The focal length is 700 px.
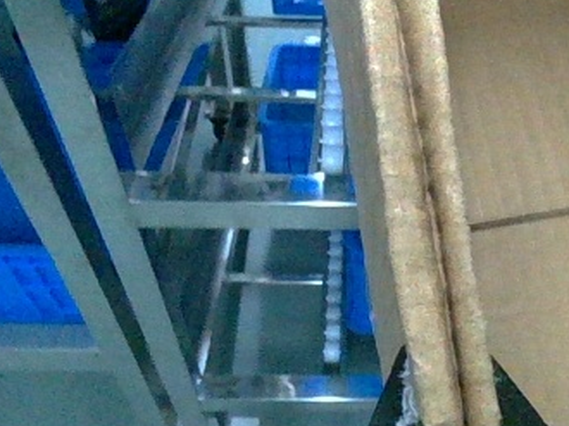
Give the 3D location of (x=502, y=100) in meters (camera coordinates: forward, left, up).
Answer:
(0.269, -0.087, 0.045)

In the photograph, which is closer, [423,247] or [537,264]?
[423,247]

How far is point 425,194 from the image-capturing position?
7.0 cm

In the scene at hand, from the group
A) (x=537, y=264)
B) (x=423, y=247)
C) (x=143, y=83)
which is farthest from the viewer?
(x=143, y=83)

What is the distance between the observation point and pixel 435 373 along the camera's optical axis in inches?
2.73

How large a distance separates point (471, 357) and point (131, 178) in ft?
2.046

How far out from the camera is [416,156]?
7.0 centimetres

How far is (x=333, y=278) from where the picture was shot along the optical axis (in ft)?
3.629

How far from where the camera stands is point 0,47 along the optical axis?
1.783 ft

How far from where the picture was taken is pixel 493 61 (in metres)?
0.275

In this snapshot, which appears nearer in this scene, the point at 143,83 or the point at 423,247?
the point at 423,247

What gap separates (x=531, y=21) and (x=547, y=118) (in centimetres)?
4.4

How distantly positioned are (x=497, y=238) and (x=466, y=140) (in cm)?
4.2

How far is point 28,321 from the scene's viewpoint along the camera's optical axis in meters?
0.909

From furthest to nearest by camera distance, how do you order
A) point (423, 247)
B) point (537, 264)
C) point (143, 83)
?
point (143, 83)
point (537, 264)
point (423, 247)

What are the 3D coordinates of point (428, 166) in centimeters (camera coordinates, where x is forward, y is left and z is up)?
(7.0, -1.5, 0.5)

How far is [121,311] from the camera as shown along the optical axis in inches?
31.93

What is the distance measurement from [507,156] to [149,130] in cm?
52.8

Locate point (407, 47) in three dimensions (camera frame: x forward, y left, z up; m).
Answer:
(0.072, -0.013, 0.018)

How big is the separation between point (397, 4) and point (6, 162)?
596 mm

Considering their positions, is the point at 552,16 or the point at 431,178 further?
the point at 552,16

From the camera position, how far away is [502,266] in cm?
24.9
